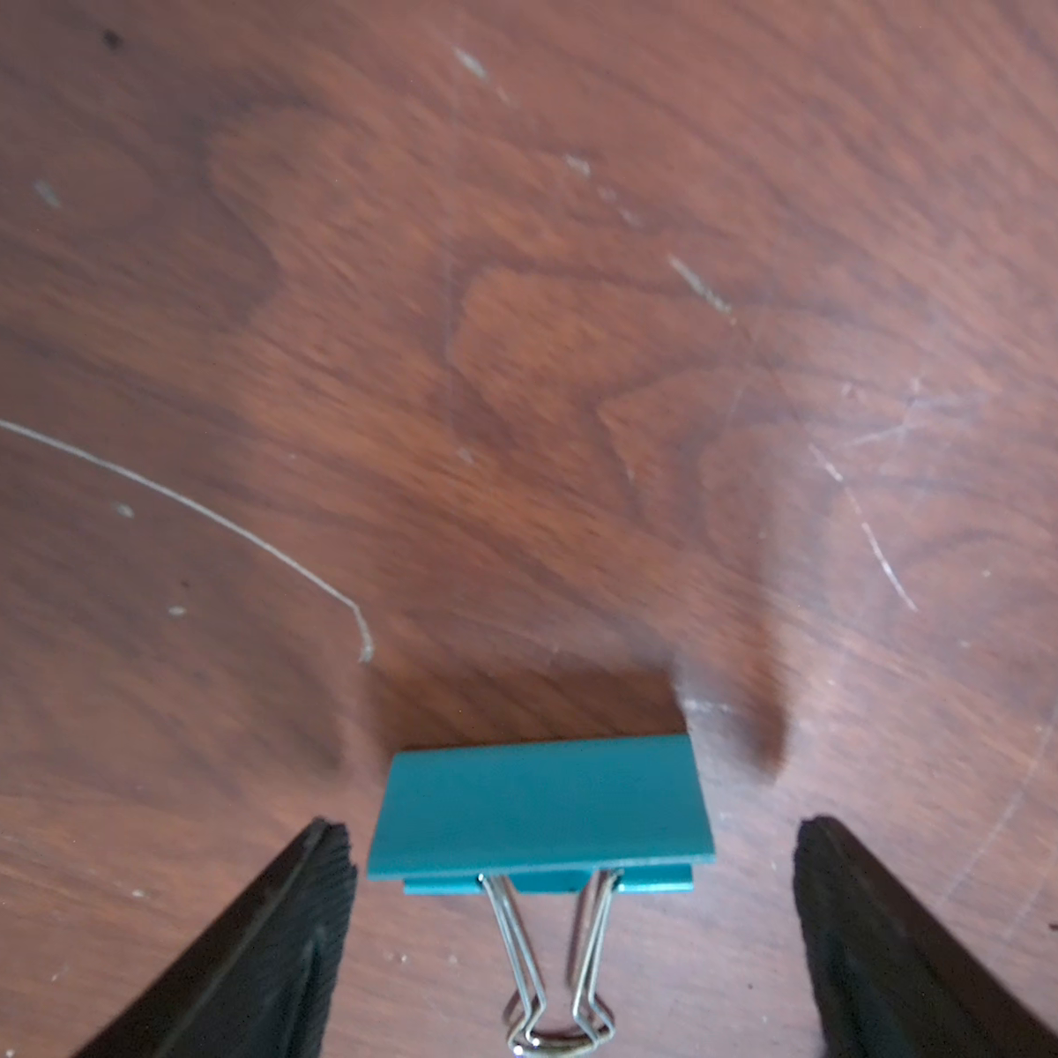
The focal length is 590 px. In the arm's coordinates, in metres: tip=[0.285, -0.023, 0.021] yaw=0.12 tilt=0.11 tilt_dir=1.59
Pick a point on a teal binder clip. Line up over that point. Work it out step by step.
Teal binder clip: pixel (547, 817)
Going straight down, the gripper lands at: (581, 793)
Error right in the picture ≈ -0.006 m
Error up in the picture ≈ 0.009 m, ignoring height (the point only appears below the landing spot because of the viewpoint)
Picture right, in the arm's axes = (cos(yaw), sin(yaw)) = (cos(0.12), sin(0.12)) = (0.993, 0.120)
Picture up, in the arm's axes = (-sin(yaw), cos(yaw)) = (-0.120, 0.993)
Move = error right * picture right + error up * picture up = -0.006 * (0.993, 0.120) + 0.009 * (-0.120, 0.993) = (-0.007, 0.008) m
New position = tip + move = (0.285, -0.023) + (-0.007, 0.008) = (0.278, -0.015) m
Length of the move = sqrt((-0.007)^2 + 0.008^2) = 0.011 m
Lined up to begin with (within 0.02 m)? 0.011 < 0.02, so yes
